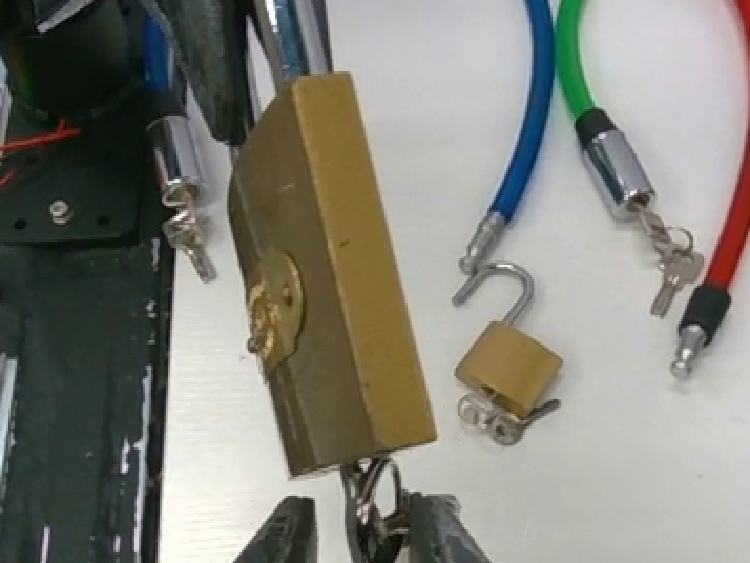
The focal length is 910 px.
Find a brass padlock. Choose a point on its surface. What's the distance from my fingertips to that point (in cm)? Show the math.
Where the fingertips would meet: pixel (361, 513), depth ~ 15.0 cm
Brass padlock: pixel (335, 349), depth ~ 12.1 cm
Forward = object depth - fingertip depth = 12.1 - 15.0 = -2.9 cm
Right of the fingertips ~ -0.3 cm
Down from the fingertips ~ -2.5 cm
Straight-line distance = sqrt(forward**2 + right**2 + down**2) = sqrt((-2.9)**2 + (-0.3)**2 + (-2.5)**2) = 3.8 cm
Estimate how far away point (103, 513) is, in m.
0.377
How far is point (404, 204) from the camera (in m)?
0.443
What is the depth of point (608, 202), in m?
0.436
